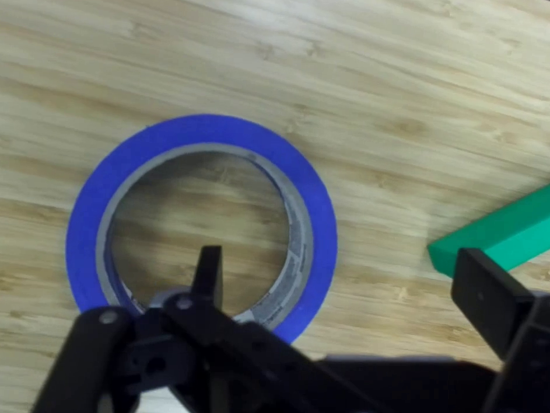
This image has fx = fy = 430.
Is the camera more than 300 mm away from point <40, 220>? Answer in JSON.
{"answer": false}

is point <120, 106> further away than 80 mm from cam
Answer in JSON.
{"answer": true}

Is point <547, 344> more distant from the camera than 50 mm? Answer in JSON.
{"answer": true}

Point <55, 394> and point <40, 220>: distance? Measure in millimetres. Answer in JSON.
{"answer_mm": 100}

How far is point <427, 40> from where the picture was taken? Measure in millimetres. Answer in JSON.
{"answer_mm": 192}

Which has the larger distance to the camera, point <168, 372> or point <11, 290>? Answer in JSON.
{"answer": "point <11, 290>"}

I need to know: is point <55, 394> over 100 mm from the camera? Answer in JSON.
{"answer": false}

